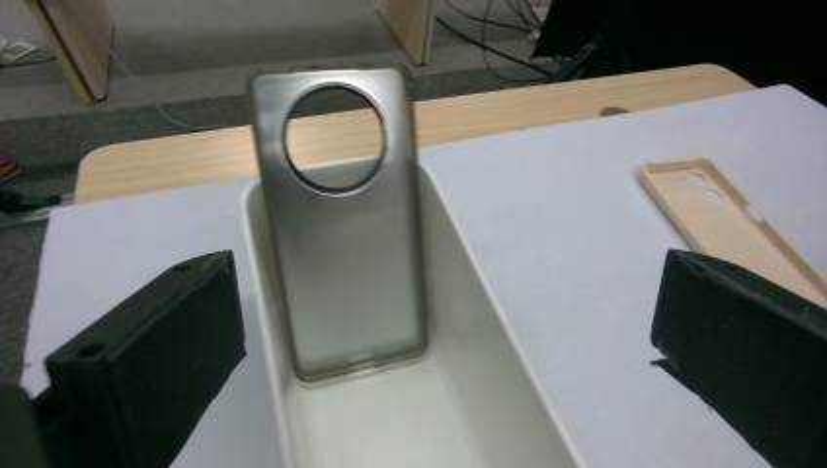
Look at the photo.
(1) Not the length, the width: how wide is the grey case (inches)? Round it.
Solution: 3
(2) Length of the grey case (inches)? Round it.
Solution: 6
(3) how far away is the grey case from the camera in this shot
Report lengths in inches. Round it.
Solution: 9
